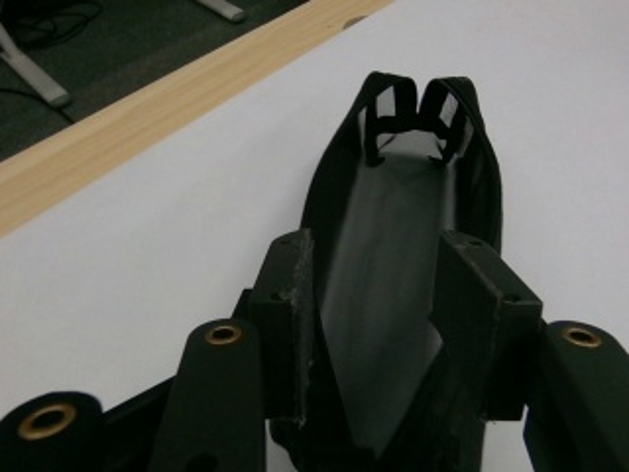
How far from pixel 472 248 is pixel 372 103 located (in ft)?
0.579

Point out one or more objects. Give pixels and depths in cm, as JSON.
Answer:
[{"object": "pouch", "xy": [394, 197], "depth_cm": 26.8}]

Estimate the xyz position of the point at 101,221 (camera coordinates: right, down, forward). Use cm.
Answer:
(-13.4, -0.9, 27.5)

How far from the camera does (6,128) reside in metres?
1.446

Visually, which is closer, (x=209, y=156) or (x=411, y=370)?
(x=411, y=370)

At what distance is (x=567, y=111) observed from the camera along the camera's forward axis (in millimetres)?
306

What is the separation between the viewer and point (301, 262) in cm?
9.1

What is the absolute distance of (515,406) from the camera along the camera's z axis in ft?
0.253

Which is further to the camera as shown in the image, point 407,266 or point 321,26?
point 321,26

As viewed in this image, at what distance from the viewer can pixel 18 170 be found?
0.334 meters

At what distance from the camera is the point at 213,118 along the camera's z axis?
329 millimetres

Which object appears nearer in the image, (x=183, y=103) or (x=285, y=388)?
(x=285, y=388)

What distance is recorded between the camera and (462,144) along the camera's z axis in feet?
0.814

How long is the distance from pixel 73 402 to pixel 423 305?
187 millimetres

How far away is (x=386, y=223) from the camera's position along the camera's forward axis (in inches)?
10.12

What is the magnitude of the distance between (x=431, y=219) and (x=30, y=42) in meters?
2.044

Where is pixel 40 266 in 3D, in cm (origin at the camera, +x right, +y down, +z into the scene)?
(-15.9, 1.8, 25.6)

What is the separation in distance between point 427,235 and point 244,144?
0.480 ft
